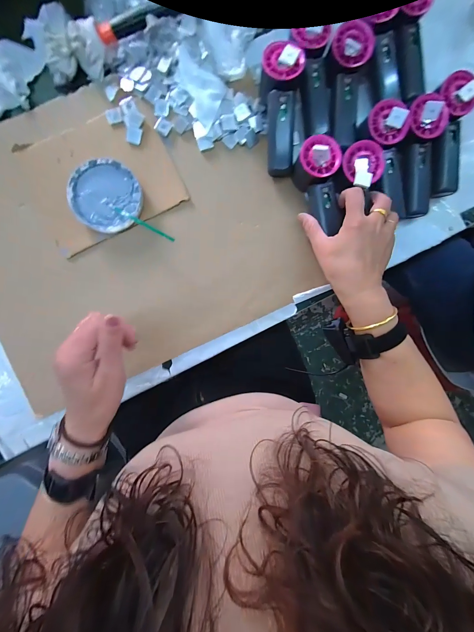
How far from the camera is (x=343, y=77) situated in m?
0.38

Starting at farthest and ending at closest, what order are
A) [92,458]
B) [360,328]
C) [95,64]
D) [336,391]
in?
[336,391] > [95,64] > [360,328] > [92,458]

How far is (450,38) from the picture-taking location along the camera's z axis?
0.41 meters

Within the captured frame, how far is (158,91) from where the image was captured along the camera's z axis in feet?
1.28

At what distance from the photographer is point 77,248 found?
1.294 feet

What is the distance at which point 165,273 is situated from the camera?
40.2cm

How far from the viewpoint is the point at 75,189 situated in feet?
1.24

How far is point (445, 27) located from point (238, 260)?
0.49 m

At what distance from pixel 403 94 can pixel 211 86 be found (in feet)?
0.95

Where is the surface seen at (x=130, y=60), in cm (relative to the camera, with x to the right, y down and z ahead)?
(-16.0, -38.3, 39.3)

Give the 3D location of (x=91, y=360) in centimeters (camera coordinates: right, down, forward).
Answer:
(-14.4, 4.4, 26.0)

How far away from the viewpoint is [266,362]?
0.58 m

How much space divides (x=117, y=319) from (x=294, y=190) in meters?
0.32

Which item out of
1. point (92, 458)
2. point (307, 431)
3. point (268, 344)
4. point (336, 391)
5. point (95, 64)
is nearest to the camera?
point (307, 431)

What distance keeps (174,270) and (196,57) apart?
0.30 meters

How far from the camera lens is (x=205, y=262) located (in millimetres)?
396

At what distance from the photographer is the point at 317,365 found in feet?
3.73

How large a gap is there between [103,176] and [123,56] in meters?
0.18

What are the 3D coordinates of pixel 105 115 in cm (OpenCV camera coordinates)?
(-19.5, -29.7, 38.9)

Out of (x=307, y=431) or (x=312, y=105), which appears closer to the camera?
(x=307, y=431)

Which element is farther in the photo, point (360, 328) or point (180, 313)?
point (180, 313)

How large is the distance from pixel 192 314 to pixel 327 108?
1.211ft
